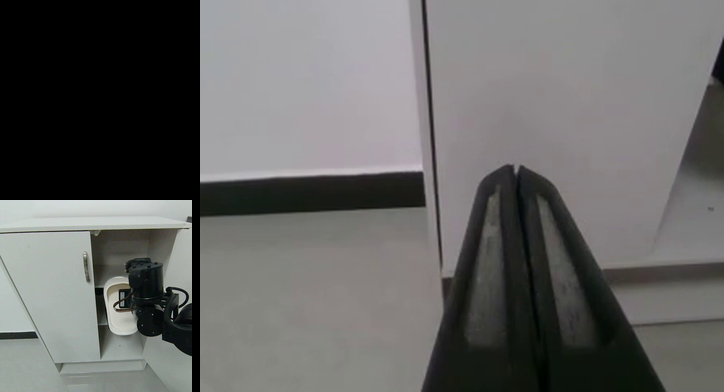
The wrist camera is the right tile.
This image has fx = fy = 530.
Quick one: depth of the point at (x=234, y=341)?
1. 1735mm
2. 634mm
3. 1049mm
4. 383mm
2
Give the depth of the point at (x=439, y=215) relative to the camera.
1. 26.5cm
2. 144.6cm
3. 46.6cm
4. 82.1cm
3
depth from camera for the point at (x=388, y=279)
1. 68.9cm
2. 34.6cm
1
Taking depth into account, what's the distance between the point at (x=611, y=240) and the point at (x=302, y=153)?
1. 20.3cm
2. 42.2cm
2
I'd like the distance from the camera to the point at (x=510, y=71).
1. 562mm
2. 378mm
2
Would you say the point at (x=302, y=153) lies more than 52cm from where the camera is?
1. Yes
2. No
1
